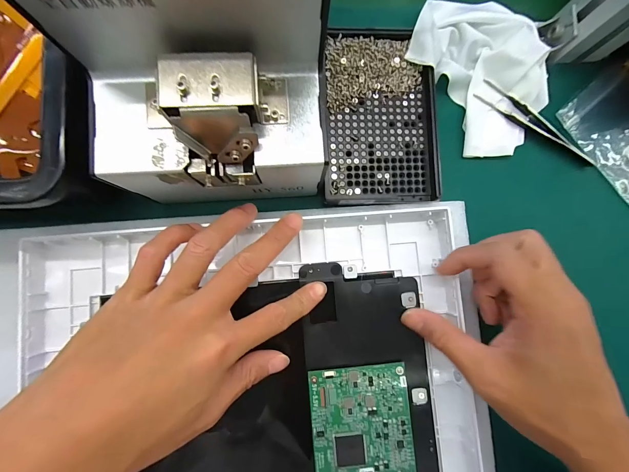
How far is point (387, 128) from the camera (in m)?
0.221
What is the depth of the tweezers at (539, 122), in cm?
24.2
